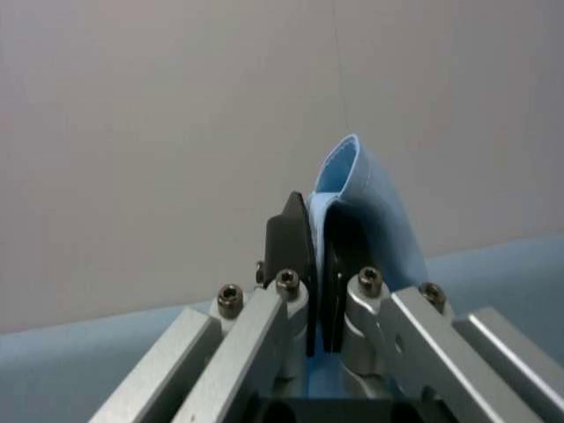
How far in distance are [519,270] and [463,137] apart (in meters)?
0.244

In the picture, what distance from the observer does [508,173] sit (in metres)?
0.655

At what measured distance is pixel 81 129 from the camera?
0.706 m

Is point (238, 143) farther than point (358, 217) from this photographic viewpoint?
Yes

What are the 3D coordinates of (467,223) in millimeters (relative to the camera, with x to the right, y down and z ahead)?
(442, 18, 667)

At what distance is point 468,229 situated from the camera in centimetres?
66.8

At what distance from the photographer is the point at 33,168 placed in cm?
71.5

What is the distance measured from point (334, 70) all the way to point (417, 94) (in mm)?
198

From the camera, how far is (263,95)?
26.54 inches

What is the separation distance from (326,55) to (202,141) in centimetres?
32.9

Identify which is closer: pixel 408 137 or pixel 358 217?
pixel 358 217

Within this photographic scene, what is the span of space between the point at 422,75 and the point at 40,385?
0.989 m

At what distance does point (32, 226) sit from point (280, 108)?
0.668 meters

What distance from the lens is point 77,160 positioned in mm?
708

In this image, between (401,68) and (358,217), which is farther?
(401,68)

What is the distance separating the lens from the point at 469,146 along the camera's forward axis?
25.92 inches

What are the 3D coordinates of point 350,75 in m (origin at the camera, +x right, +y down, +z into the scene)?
(0.166, -0.242, 0.669)

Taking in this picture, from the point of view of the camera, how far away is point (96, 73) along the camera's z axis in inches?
27.60

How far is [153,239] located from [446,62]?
759 mm

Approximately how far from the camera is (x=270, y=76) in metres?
0.670

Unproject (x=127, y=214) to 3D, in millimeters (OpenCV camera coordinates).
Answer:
(-376, 3, 701)
